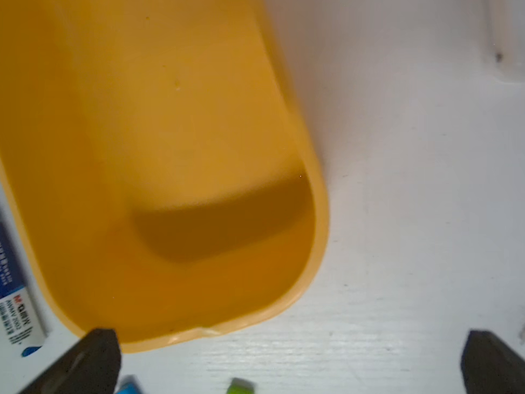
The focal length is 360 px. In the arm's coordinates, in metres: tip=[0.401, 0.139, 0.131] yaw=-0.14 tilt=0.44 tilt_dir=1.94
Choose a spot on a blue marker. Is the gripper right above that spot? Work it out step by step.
Blue marker: pixel (25, 335)
Spot straight below the gripper: (312, 263)
Offset right in the picture ≈ -0.219 m
Offset up in the picture ≈ -0.094 m
Picture right, in the arm's axes = (cos(yaw), sin(yaw)) = (cos(-0.14), sin(-0.14)) = (0.990, -0.140)
Picture up, in the arm's axes = (-sin(yaw), cos(yaw)) = (0.140, 0.990)
Move = offset right * picture right + offset up * picture up = -0.219 * (0.990, -0.140) + (-0.094) * (0.140, 0.990) = (-0.230, -0.062) m
Target = tip + move = (0.401, 0.139) + (-0.230, -0.062) = (0.171, 0.077) m
Distance to move = sqrt((-0.230)^2 + (-0.062)^2) = 0.238 m
Lined up (within 0.02 m)? 0.238 >= 0.02, so no
